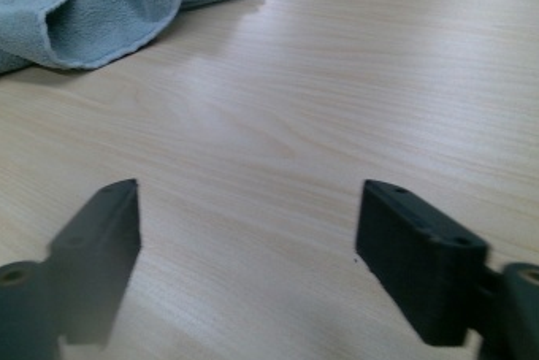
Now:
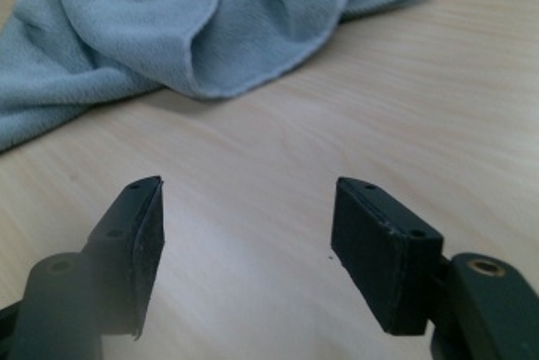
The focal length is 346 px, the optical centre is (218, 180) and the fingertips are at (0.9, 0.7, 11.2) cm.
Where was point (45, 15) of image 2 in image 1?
out of view
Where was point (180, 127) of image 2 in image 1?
[44, 96]
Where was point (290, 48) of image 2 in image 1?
[146, 27]
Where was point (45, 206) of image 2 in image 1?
out of view
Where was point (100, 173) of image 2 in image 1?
out of view
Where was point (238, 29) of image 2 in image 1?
[98, 11]
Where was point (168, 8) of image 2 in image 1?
out of view
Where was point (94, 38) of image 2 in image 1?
out of view
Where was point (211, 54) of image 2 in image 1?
[74, 33]
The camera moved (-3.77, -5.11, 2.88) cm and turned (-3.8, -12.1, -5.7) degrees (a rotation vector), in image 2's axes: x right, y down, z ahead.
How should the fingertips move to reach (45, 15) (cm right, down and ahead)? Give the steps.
Same point in image 1: out of view, so can't triangulate
Depth by eye ≈ 26.3 cm
Right of the camera ≈ -13.3 cm
Down from the camera ≈ -12.7 cm
Offset = (right, down, depth) - fingertips = (-13.3, -12.7, 26.3) - (0.9, 0.7, 11.2) = (-14.2, -13.4, 15.1) cm
Is that point where the fingertips would close? no
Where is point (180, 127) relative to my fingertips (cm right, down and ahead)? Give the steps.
Same point in image 1: (44, 96)
Lens distortion: small
Without the rotation = (44, 96) rotated by (3.8, 12.1, 5.7) degrees = (135, 66)
Parallax in y = 66 - 127 = -61 px
Pixels from centre = 66 - 180 = -114 px
Depth = (focal length × move down - pixels from centre × move ahead) / parallax = (346 × (-5.11) - (-114) × 2.88) / (-61) = (-1768.06 - (-328.32)) / (-61) = -1439.74 / (-61) = 23.6 cm
Right of the camera = (x - centre x) × depth / focal length = (180 - 218) × 23.6 / 346 = -2.6 cm
Down from the camera = (y - centre y) × depth / focal length = (127 - 180) × 23.6 / 346 = -3.6 cm
Offset = (right, down, depth) - fingertips = (-2.6, -3.6, 23.6) - (0.9, 0.7, 11.2) = (-3.5, -4.3, 12.4) cm
Is that point where the fingertips would close? no
